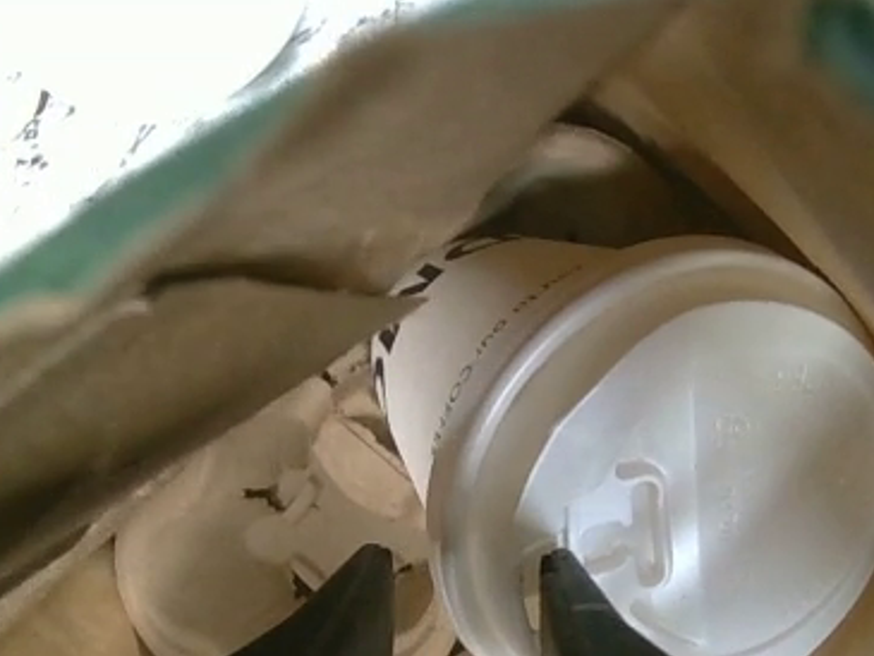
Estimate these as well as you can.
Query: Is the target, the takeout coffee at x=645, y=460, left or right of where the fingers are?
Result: right
